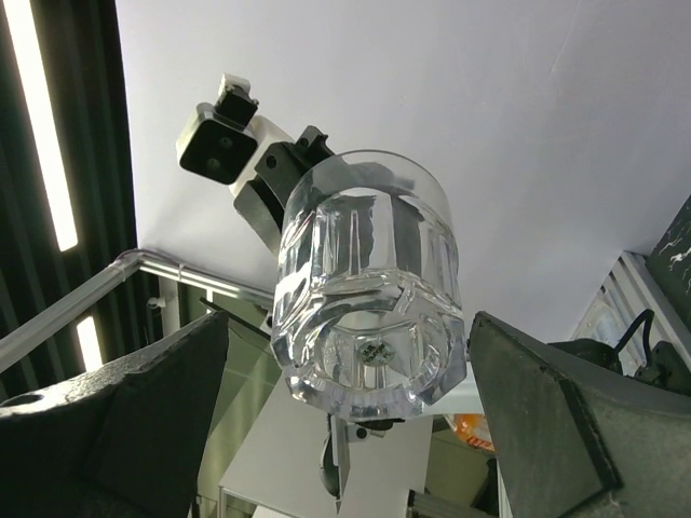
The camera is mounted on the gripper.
**Question:** Would the spot at (600, 454) be more than 30 millimeters from the camera in this shot? Return a boolean.
**Answer:** true

**Question:** How far away does the spot at (599, 185) sit from the point where this was shot?
**Answer:** 644 millimeters

**Question:** Which one is less deep in the scene, the spot at (416, 463) or the spot at (231, 130)?
**Answer:** the spot at (231, 130)

